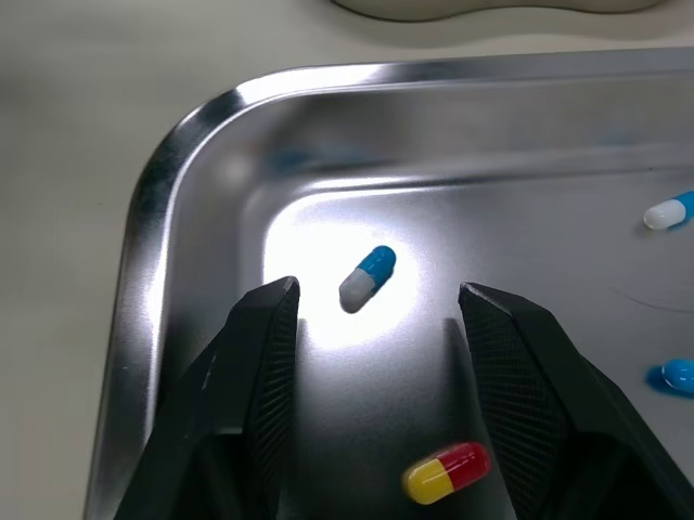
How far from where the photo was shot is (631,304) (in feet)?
0.405

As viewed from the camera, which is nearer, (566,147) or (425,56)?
(566,147)

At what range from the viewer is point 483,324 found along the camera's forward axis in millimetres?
98

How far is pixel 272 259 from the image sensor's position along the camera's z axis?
0.410 feet

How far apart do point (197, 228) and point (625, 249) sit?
12.7 cm

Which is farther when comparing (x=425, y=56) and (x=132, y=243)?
(x=425, y=56)

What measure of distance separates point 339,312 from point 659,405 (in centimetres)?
8.8

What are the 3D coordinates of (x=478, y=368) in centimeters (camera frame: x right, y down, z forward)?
(3.1, 2.6, 10.3)

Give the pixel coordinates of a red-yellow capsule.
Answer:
(447, 472)

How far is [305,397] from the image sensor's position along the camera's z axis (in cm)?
10.9

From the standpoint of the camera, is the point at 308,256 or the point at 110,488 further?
the point at 308,256

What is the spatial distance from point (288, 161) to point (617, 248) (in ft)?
0.346

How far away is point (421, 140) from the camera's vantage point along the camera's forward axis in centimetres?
12.9

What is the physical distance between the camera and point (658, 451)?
0.059 m

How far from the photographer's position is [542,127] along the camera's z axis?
0.130 meters

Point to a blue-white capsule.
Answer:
(369, 277)

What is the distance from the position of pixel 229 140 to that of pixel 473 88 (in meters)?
0.069

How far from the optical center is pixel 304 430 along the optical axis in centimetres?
10.6

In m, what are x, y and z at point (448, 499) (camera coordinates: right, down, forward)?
(0.023, 0.056, 0.099)
